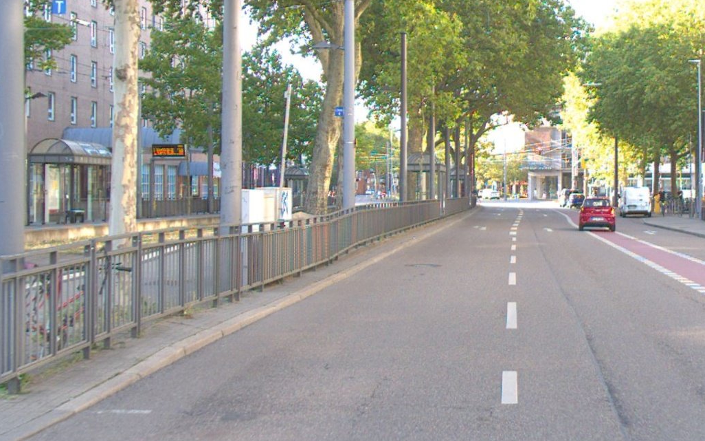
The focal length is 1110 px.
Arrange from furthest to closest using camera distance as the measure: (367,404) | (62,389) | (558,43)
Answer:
(558,43) > (62,389) > (367,404)

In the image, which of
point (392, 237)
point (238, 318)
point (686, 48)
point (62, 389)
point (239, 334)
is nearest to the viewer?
point (62, 389)

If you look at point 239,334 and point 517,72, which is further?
point 517,72

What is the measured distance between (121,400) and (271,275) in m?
8.57

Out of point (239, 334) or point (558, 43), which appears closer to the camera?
point (239, 334)

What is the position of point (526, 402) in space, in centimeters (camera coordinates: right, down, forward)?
(124, 124, 791)

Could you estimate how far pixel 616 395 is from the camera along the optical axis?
8233 mm

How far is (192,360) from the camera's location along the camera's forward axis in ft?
33.3

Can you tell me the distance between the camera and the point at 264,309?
13.8 m

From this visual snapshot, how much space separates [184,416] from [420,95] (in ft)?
143

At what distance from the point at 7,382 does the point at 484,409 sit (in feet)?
11.9

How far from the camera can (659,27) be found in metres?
75.4

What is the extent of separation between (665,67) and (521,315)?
68.1m

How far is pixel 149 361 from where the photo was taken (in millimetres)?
9820

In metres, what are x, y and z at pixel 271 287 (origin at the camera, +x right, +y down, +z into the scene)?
(-1.23, 0.97, 17.33)

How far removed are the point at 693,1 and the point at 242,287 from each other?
67.5 meters

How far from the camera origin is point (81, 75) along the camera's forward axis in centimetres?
7979

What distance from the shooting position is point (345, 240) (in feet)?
79.5

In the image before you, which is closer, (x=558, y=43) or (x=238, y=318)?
(x=238, y=318)

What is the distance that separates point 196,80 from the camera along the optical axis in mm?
59981

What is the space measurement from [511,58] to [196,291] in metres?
44.3

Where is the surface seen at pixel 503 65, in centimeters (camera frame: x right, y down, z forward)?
(769, -752, 5604)

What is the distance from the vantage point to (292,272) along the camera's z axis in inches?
723
